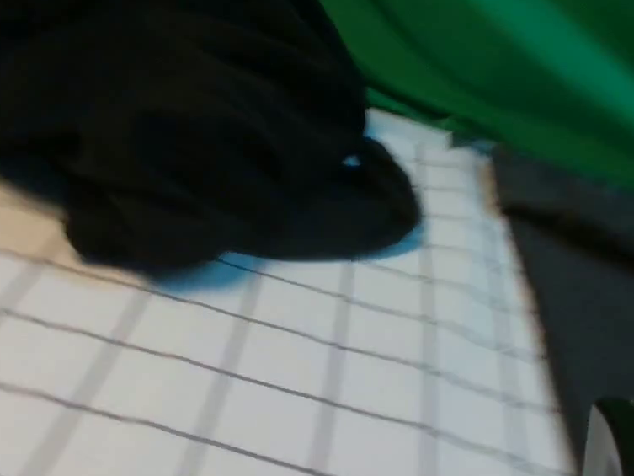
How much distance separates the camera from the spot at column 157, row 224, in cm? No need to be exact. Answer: Depth: 36 centimeters.
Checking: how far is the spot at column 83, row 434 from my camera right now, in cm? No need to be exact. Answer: Estimated at 28 centimeters.
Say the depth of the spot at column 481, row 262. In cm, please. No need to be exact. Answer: The depth is 48 centimeters.
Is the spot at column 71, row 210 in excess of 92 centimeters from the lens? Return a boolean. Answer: false
